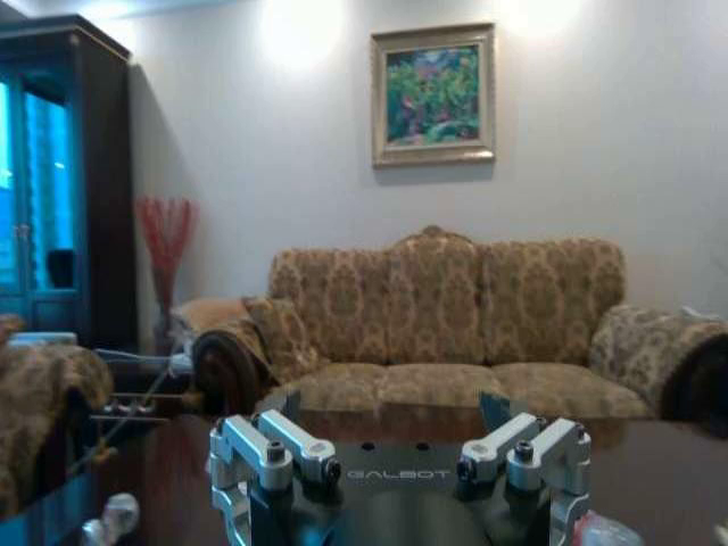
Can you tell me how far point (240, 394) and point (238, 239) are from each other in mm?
1170

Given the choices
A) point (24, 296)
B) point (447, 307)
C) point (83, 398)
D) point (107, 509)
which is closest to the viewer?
point (107, 509)

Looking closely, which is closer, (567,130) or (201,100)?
(567,130)

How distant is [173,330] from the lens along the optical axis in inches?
89.29

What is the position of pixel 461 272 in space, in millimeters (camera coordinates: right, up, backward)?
(530, 20, -2100)

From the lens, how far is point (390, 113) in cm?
241.5

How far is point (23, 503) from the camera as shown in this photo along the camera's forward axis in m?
1.101

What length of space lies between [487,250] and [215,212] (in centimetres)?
184.5

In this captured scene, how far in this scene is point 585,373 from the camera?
1.696 metres

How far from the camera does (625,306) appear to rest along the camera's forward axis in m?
1.853

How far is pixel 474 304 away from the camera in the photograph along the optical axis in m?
2.064

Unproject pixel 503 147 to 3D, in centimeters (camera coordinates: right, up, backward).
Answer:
(85.4, 61.3, -232.6)

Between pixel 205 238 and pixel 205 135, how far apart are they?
545 millimetres

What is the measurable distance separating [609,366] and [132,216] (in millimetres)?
3069

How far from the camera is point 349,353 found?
6.879 ft

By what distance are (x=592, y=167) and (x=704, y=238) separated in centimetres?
70.2

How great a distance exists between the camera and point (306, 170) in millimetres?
2517

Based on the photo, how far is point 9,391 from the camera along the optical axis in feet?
3.892

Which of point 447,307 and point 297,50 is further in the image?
point 297,50

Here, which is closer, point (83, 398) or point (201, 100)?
point (83, 398)

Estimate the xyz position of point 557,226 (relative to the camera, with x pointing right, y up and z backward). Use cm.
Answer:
(117.7, 23.3, -228.1)

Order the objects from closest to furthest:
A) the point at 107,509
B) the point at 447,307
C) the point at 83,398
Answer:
the point at 107,509 → the point at 83,398 → the point at 447,307

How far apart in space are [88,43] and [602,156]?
3255mm
